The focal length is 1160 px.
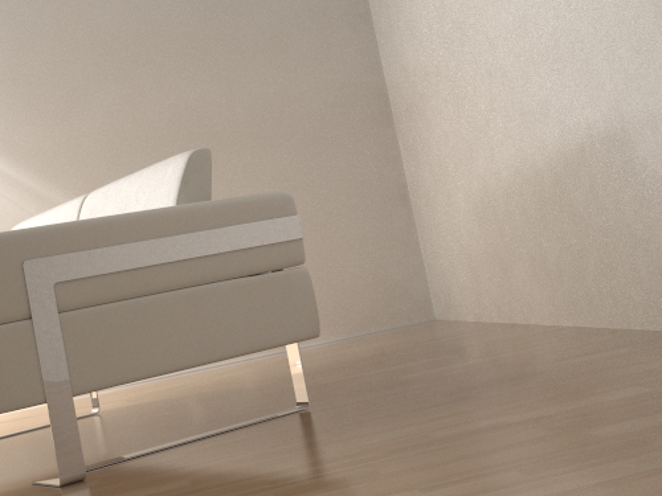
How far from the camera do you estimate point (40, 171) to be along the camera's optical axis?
18.2 feet

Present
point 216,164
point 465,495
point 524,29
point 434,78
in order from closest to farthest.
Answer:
point 465,495, point 524,29, point 434,78, point 216,164

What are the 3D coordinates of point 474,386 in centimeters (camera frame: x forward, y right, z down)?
(288, 35, 34)

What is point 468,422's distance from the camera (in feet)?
7.70

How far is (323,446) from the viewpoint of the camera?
2.42 metres

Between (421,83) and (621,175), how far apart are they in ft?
6.51

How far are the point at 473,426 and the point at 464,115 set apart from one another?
2544 mm

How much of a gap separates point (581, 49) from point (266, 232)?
1.14 metres

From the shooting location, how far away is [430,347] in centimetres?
427

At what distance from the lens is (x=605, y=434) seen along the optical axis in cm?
193

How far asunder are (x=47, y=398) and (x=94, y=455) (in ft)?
1.65

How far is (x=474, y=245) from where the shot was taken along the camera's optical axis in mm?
4889

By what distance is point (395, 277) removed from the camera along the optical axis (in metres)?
5.79

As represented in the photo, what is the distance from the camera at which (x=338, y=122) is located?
19.0ft

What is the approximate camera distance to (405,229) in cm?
581

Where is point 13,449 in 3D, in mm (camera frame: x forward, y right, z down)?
(3644, -980, 617)

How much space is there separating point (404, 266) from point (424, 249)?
14 cm

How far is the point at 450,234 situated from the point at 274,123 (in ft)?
3.65

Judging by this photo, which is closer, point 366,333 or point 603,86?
point 603,86

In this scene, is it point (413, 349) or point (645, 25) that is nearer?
point (645, 25)

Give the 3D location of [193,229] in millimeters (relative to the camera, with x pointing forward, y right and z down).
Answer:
(2849, -336, -47)

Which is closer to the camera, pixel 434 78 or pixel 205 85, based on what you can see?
pixel 434 78

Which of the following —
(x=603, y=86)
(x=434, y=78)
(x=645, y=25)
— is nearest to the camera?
(x=645, y=25)
